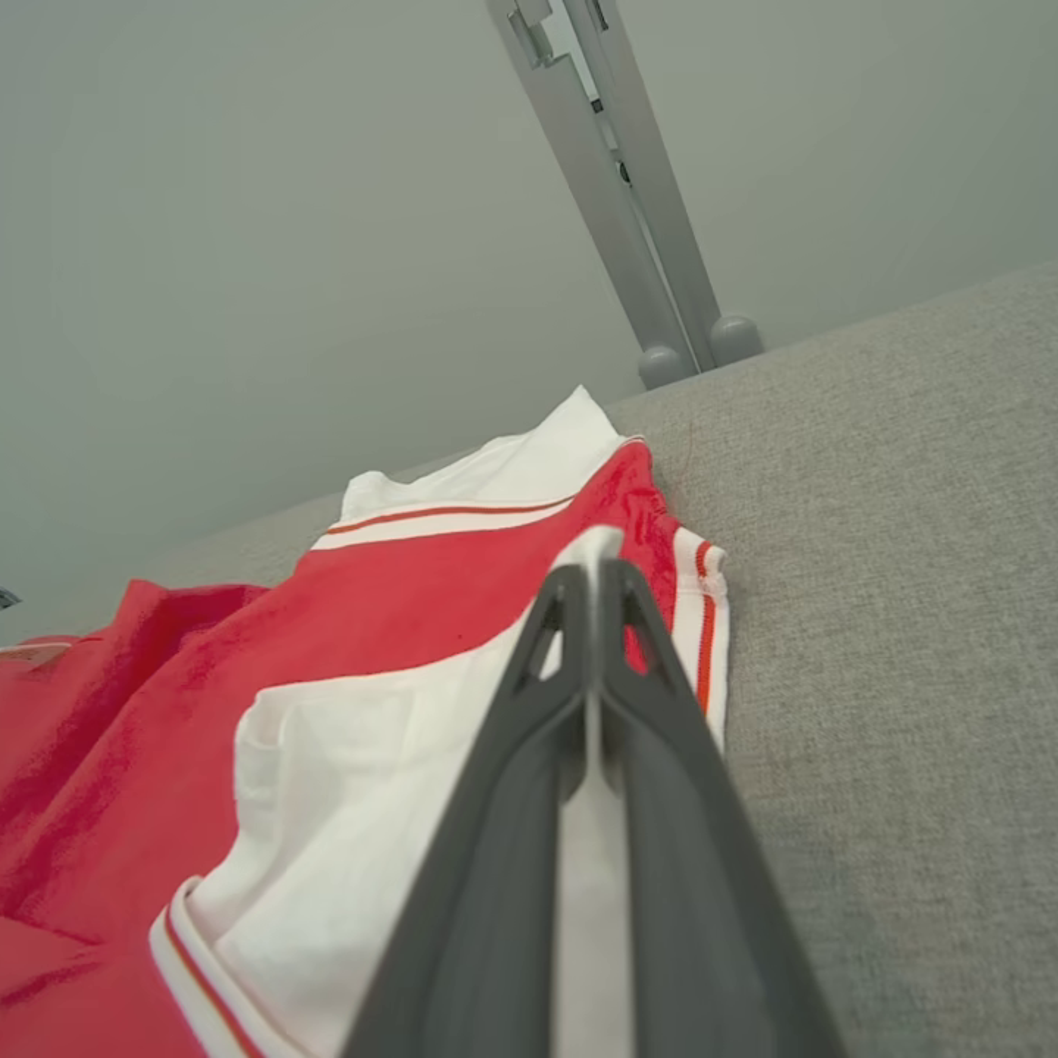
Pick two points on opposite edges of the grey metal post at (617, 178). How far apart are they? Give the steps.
True size ≈ 7.6 cm
Edges: (573, 197), (668, 157)
Size in the image = √((668 − 573)² + (197 − 157)²) = 103 px
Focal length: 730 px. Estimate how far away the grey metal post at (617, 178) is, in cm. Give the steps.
Distance from the camera = focal length × true size / size in the image = 730 × 7.6 / 103 = 53.9 cm
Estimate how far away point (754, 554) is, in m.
0.23
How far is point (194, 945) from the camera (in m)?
0.16
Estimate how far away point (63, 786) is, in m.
0.28
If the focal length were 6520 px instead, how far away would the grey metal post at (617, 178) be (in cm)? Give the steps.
Distance from the camera = focal length × true size / size in the image = 6520 × 7.6 / 103 = 481.1 cm
